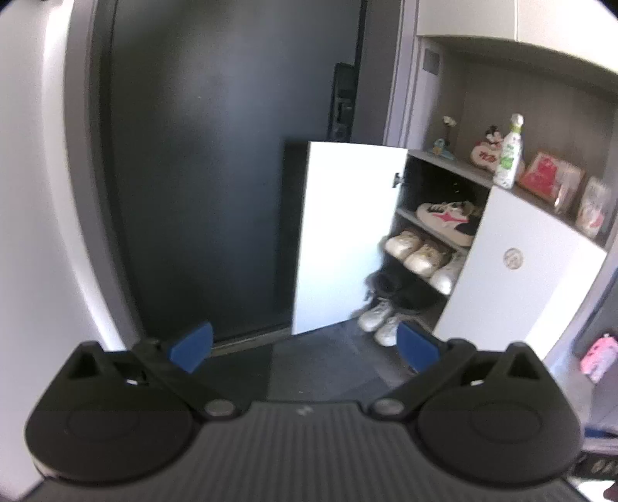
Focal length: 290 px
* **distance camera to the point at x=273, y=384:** 114.2 cm
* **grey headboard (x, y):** not in the image
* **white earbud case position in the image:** no white earbud case in view
